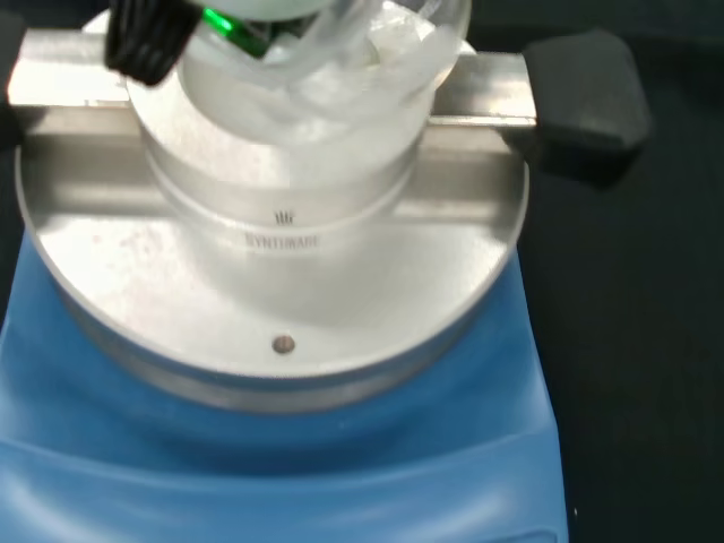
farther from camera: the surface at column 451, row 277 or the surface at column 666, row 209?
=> The surface at column 666, row 209 is deeper.
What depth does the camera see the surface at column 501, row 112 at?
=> 18.5 cm.
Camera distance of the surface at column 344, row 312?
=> 17.8 cm, roughly.
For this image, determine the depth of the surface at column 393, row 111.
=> Its depth is about 17.3 cm.
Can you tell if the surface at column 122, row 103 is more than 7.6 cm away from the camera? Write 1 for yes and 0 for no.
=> 1
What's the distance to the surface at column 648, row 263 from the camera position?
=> It's about 30.5 cm away.
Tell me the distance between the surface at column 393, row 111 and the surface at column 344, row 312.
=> It's about 5.3 cm.
